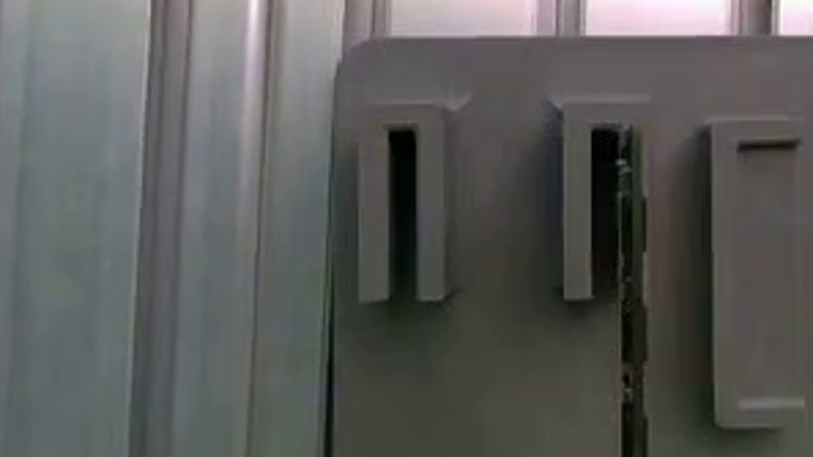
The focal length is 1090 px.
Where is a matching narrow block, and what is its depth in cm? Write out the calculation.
Position in the image: (756, 201)
Endpoints: (753, 118), (760, 427)
Size in the image = sqrt((760 - 753)**2 + (427 - 118)**2) = 309 px
Real size ~ 5.8 cm
Distance from the camera = focal length * real size / size in the image = 1090 * 5.8 / 309 = 20.5 cm
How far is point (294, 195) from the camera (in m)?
0.220
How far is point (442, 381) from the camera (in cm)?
21.4
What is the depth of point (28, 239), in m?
0.218
